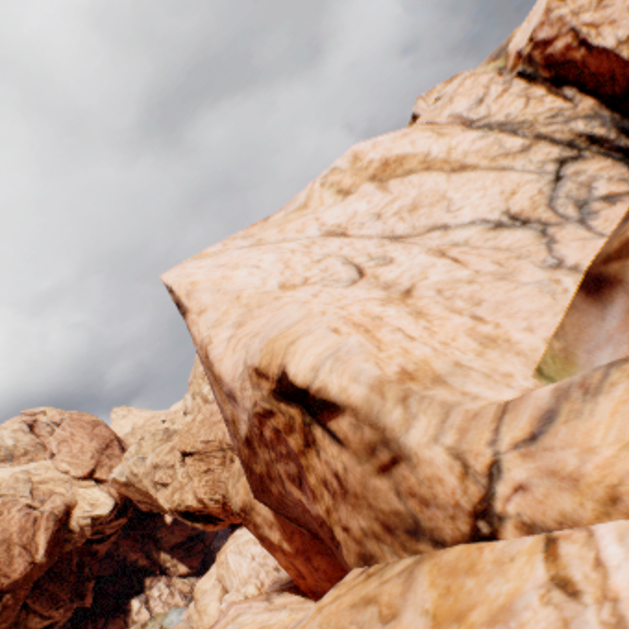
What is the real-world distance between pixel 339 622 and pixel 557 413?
3.97m

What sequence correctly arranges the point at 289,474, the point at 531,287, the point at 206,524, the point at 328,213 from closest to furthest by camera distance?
the point at 289,474 < the point at 531,287 < the point at 328,213 < the point at 206,524

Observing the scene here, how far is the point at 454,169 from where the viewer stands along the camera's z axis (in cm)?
1849

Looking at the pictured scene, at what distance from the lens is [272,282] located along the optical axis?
14239 mm

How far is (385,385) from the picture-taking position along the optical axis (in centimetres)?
856

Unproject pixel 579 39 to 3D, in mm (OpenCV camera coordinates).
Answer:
(7144, -7284, 18756)

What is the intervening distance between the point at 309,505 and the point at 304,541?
11.2 meters

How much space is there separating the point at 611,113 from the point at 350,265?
909 cm

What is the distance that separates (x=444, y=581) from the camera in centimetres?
706

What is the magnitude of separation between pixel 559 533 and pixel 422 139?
15.0 m

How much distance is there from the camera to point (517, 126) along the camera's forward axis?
1938 cm

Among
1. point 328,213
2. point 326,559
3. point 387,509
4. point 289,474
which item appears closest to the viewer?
point 387,509

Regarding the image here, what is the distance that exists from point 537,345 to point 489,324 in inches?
41.5

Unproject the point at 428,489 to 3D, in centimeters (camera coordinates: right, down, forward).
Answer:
(151, 237, 785)

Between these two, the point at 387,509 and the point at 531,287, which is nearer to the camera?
the point at 387,509

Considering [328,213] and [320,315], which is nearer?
[320,315]

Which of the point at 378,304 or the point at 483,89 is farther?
the point at 483,89

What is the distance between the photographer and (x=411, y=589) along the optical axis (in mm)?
7369

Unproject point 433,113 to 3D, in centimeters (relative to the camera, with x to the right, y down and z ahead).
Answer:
(390, -657, 2223)

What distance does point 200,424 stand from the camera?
7027 centimetres

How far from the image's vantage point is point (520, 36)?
2159 cm

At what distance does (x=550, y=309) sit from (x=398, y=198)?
276 inches

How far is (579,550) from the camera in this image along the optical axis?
6099 mm
